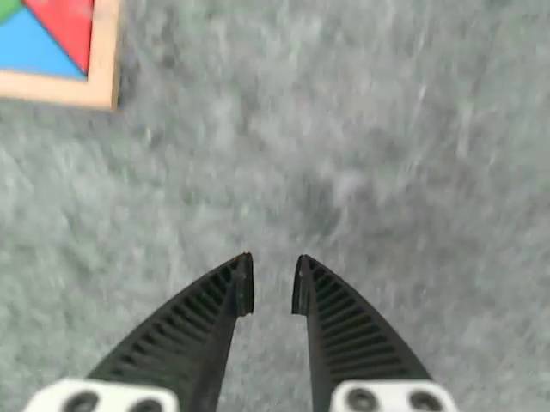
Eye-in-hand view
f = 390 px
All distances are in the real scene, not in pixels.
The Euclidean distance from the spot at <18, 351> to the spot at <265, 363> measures 10.8 centimeters.
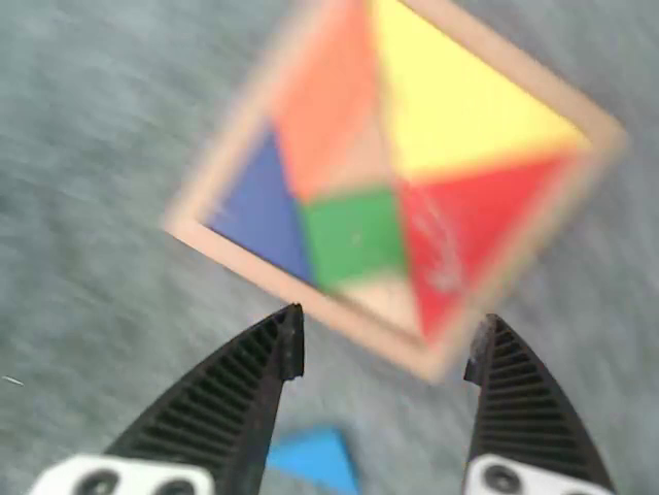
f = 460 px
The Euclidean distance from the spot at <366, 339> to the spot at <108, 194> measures 11.3 centimeters.
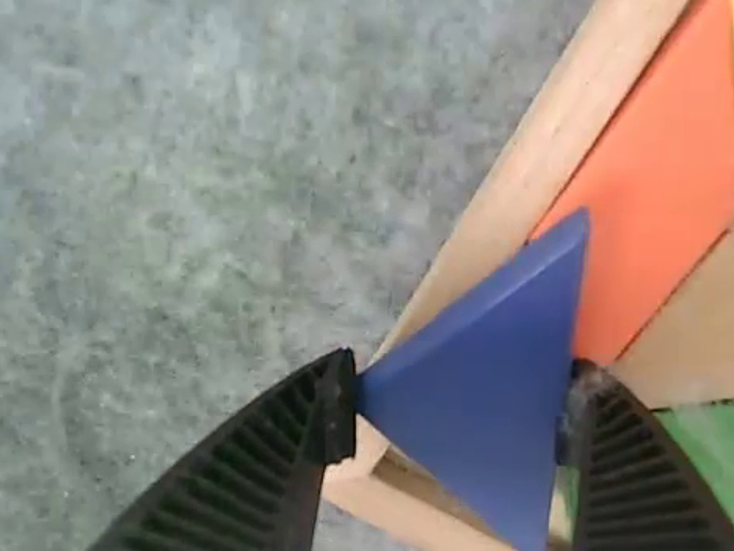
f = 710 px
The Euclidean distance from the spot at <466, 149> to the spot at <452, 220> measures 1.3 centimeters.
